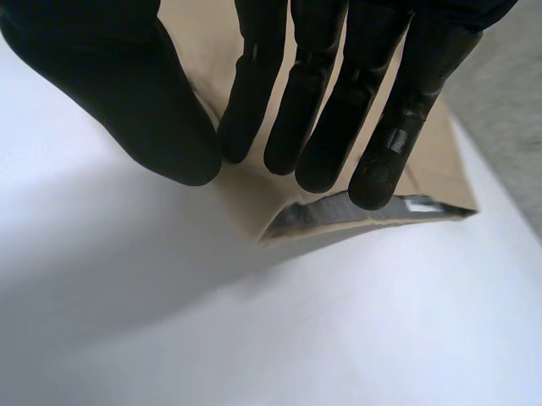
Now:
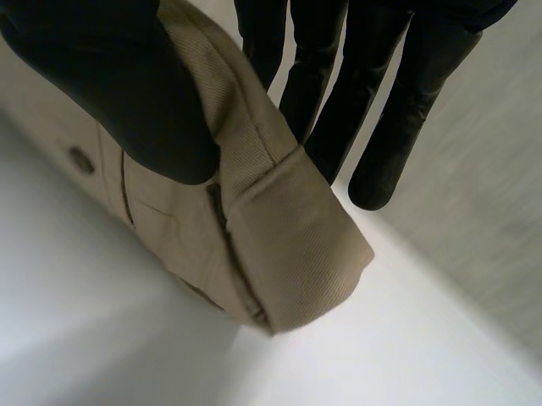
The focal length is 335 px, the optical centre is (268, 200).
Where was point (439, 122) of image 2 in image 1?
out of view
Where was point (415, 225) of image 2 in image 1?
[535, 191]
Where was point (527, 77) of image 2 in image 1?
out of view
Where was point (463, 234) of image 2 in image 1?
out of view
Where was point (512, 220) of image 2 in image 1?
out of view
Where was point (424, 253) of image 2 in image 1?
[535, 224]
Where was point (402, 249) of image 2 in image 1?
[510, 212]
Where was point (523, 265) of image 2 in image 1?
out of view
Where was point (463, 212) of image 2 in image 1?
out of view
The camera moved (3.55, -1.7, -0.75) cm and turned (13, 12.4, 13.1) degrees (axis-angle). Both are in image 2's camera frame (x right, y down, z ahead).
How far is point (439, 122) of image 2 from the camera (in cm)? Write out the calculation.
Same point in image 1: out of view, so can't triangulate
Estimated depth ≈ 60.3 cm
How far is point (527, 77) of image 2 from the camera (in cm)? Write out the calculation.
Same point in image 1: out of view, so can't triangulate
Estimated depth ≈ 53.2 cm
